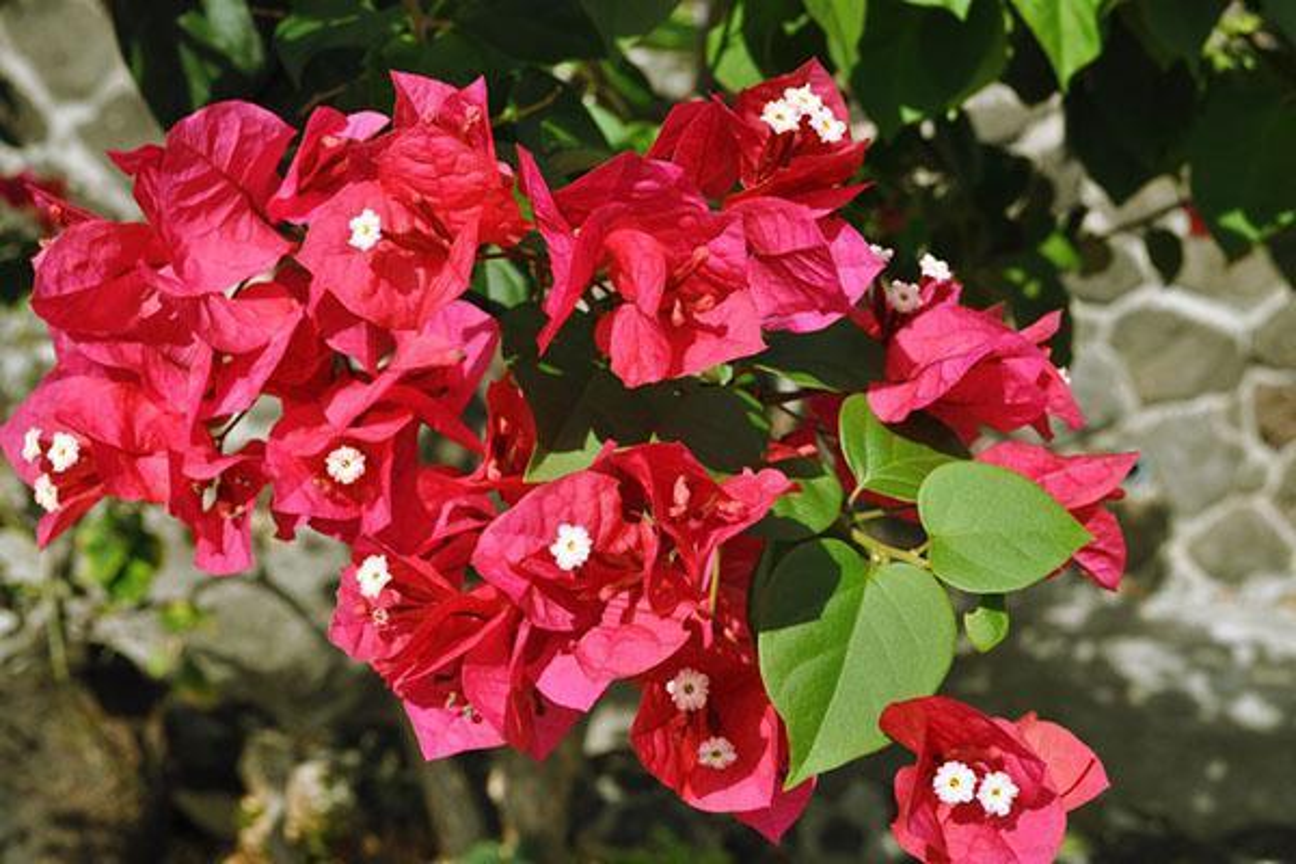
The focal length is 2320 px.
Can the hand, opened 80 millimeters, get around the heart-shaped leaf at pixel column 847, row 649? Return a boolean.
True
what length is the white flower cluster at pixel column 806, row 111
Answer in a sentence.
A ruler laid along the white flower cluster at pixel column 806, row 111 would read about 22 millimeters.
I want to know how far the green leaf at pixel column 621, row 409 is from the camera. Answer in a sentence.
The camera is separated from the green leaf at pixel column 621, row 409 by 616 millimeters.
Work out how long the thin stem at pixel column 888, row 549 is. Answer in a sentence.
At full length, the thin stem at pixel column 888, row 549 measures close to 22 millimeters.
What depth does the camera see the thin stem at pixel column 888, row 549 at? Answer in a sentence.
The thin stem at pixel column 888, row 549 appears at a camera distance of 625 millimeters.
